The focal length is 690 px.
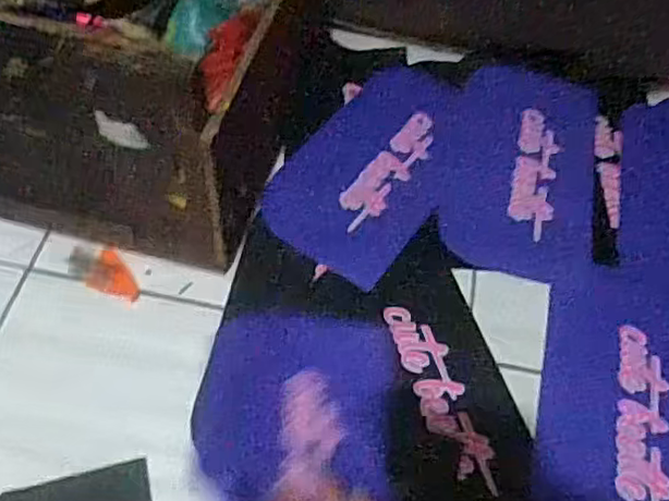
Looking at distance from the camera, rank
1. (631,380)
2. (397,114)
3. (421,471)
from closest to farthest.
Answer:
(421,471) < (631,380) < (397,114)

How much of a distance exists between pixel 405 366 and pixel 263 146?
275 millimetres

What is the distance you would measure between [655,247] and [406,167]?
25.6 cm

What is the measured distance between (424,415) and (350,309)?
0.374ft

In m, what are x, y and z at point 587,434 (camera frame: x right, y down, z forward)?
(0.211, 0.153, 0.571)

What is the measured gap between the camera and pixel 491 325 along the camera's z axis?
0.624 metres

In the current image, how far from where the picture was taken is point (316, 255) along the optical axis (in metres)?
0.646

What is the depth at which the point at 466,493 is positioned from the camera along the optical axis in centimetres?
53.6

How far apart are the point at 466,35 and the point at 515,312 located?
14.35 inches

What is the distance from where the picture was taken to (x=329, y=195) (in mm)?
691

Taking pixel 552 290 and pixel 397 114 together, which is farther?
pixel 397 114

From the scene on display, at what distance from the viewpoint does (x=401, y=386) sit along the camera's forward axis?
57.8 centimetres

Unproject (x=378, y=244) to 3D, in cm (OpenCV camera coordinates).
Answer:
(4.2, -0.6, 65.8)

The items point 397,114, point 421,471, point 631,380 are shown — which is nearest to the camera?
point 421,471

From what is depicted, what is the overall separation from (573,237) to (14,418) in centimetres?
52.9

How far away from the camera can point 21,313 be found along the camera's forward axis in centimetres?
59.4

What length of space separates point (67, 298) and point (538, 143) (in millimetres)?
504

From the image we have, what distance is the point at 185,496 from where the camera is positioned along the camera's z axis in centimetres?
51.7

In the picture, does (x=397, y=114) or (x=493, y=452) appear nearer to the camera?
(x=493, y=452)

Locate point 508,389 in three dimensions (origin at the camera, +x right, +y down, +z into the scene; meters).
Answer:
(0.149, 0.119, 0.590)

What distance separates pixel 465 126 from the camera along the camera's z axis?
75.2 centimetres

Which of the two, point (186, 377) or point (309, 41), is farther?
point (309, 41)

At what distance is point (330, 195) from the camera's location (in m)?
0.691
